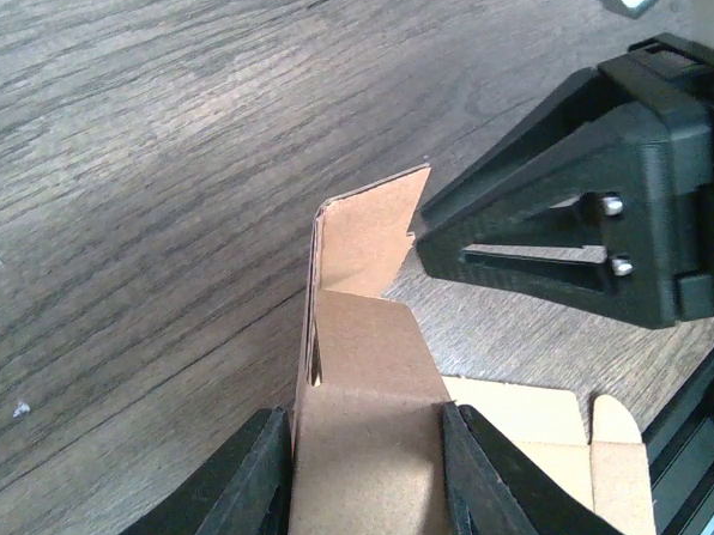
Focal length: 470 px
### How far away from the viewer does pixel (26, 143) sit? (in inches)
about 7.8 in

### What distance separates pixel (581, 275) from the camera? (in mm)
about 149 mm

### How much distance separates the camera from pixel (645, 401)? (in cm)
about 26.9 cm

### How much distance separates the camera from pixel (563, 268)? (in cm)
about 15.2 cm

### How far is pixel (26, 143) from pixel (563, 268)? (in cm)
about 21.9 cm

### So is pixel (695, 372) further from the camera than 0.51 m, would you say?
nope

